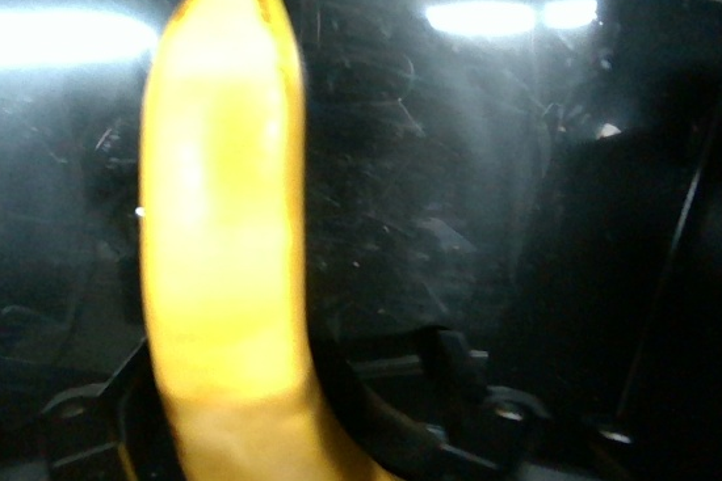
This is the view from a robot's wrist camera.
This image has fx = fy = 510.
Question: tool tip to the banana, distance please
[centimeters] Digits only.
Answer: 5.6

